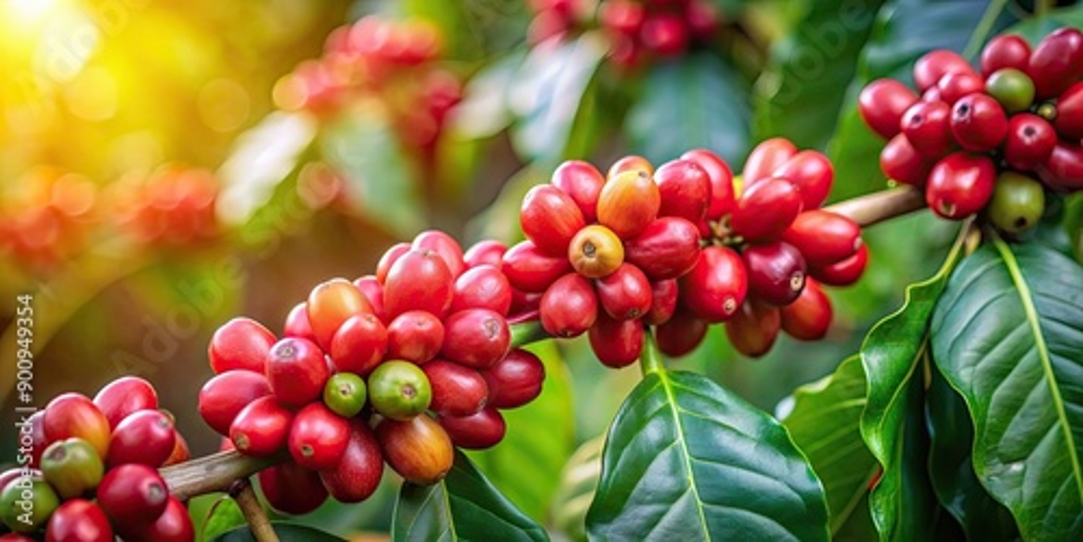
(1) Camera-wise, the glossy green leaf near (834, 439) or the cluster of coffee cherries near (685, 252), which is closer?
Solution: The cluster of coffee cherries.
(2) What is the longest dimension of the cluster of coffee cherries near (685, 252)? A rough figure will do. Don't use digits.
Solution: Seven centimetres.
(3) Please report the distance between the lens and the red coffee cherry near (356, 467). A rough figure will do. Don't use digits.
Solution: Twenty-nine centimetres.
